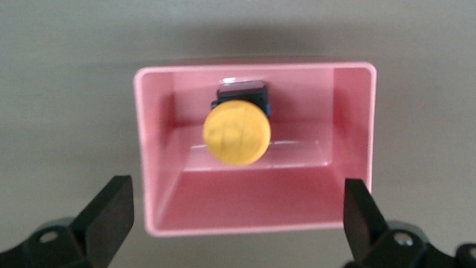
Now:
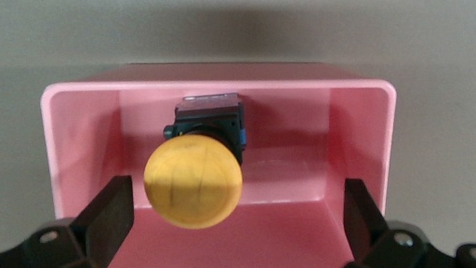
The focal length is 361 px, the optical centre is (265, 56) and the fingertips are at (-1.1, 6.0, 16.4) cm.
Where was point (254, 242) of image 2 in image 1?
[278, 192]
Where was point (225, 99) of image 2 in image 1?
[253, 84]
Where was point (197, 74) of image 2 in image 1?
[236, 63]
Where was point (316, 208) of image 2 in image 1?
[325, 170]
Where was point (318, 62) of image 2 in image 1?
[323, 55]
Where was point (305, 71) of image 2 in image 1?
[311, 59]
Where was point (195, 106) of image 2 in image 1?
[232, 88]
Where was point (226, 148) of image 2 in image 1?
[259, 110]
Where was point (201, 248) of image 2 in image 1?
[237, 197]
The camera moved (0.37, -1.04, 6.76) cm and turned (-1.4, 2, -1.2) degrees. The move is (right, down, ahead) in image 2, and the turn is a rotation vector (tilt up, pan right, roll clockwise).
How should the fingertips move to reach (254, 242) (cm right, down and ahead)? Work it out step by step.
Same point in image 1: (278, 192)
Lens distortion: small
Corrected for the turn = (278, 192) rotated by (1.4, -2, 1.2) degrees = (263, 182)
Parallax in y = 182 - 242 = -60 px
Pixels from centre = 182 - 56 = 126 px
Depth = (focal length × move down - pixels from centre × move ahead) / parallax = (361 × (-1.04) - 126 × 6.76) / (-60) = (-375.44 - 851.76) / (-60) = -1227.2 / (-60) = 20.5 cm
Right of the camera = (x - centre x) × depth / focal length = (254 - 265) × 20.5 / 361 = -0.6 cm
Down from the camera = (y - centre y) × depth / focal length = (242 - 56) × 20.5 / 361 = 10.6 cm
From the fingertips = (right, down, depth) - fingertips = (-0.6, 10.6, 20.5) - (-1.1, 6.0, 16.4) = (0.5, 4.6, 4.1) cm
Would closing now pinch that exact spot? no
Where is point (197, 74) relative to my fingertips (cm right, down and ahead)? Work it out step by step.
Same point in image 1: (236, 63)
Lens distortion: small
Corrected for the turn = (236, 63) rotated by (1.4, -2, 1.2) degrees = (223, 53)
Parallax in x = 223 - 197 = 26 px
Pixels from centre = 223 - 265 = -42 px
Depth = (focal length × move right - pixels from centre × move ahead) / parallax = (361 × 0.37 - (-42) × 6.76) / 26 = (133.57 - (-283.92)) / 26 = 417.49 / 26 = 16.1 cm
Right of the camera = (x - centre x) × depth / focal length = (197 - 265) × 16.1 / 361 = -3.0 cm
Down from the camera = (y - centre y) × depth / focal length = (74 - 56) × 16.1 / 361 = 0.8 cm
From the fingertips = (right, down, depth) - fingertips = (-3.0, 0.8, 16.1) - (-1.1, 6.0, 16.4) = (-1.9, -5.2, -0.3) cm
Would closing now pinch that exact spot? no
